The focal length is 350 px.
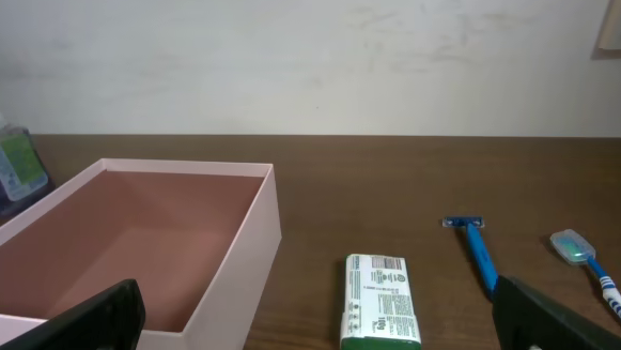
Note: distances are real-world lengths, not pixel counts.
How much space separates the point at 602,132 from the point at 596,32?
0.167 meters

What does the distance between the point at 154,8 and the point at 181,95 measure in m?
0.148

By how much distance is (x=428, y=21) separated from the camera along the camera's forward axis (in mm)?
521

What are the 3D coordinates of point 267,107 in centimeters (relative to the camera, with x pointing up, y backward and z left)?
(12.1, -62.3, 7.7)

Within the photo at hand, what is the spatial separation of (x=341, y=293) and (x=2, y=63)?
76.0 centimetres

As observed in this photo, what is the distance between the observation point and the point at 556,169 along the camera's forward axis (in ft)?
1.607

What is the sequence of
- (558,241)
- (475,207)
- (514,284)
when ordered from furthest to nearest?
(475,207), (558,241), (514,284)

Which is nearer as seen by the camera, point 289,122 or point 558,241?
point 558,241

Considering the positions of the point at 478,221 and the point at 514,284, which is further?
the point at 478,221

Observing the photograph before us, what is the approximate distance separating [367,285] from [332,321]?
0.042 m

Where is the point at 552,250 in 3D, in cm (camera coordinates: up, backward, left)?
(-7.6, -34.7, -24.3)

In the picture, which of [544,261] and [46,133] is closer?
[544,261]

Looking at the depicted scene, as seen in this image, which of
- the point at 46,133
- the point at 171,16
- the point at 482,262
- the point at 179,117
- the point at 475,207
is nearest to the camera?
the point at 482,262

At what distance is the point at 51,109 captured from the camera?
68.0cm

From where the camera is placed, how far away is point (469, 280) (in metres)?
0.319

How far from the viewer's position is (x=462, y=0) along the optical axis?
1.642ft

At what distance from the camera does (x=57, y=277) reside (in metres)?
0.318

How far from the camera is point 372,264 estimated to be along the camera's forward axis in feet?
0.997

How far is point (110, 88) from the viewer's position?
64.1cm

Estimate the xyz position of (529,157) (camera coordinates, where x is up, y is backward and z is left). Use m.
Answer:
(0.026, -0.522, -0.332)

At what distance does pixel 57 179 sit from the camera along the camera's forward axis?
1.743 ft

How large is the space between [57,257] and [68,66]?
0.468 metres

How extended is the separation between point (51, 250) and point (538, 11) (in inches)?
26.27
